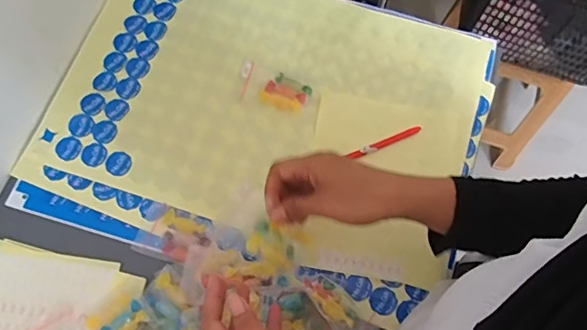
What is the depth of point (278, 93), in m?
0.557
